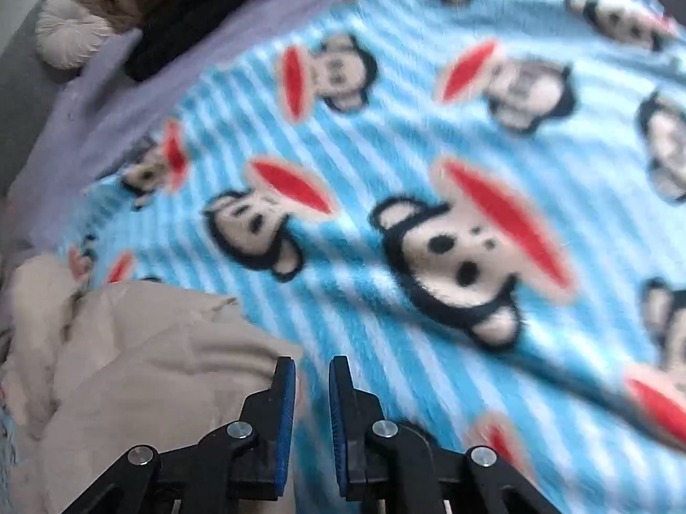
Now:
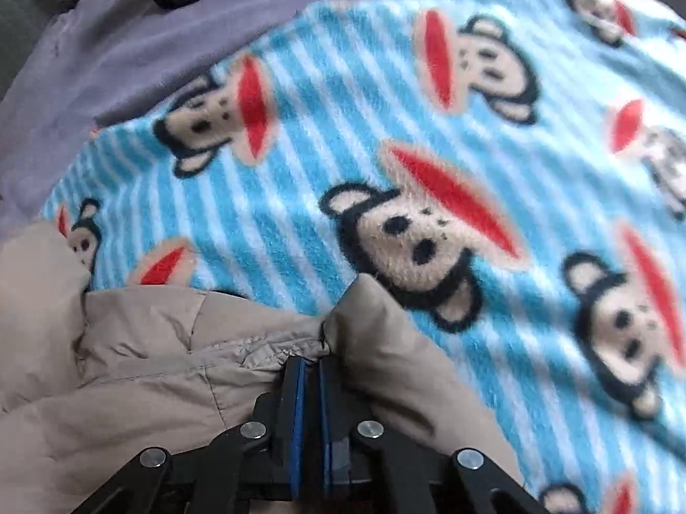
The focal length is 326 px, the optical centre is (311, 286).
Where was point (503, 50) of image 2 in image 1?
[347, 56]
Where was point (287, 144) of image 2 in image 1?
[194, 176]
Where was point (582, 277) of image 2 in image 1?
[393, 214]
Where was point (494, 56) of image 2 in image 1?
[340, 63]
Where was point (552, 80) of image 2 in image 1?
[392, 62]
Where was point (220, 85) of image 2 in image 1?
[157, 144]
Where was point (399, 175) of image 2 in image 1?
[253, 179]
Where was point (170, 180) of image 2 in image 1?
[130, 214]
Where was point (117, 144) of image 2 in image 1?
[100, 195]
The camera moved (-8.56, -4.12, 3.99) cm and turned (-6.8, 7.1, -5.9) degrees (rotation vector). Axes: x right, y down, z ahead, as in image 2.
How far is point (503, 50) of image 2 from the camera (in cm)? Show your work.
In image 1: (347, 56)
Lens distortion: too large to triangulate
Depth ≈ 12.1 cm
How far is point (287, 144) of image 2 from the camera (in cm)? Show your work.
In image 1: (194, 176)
Lens distortion: too large to triangulate
Depth ≈ 14.6 cm
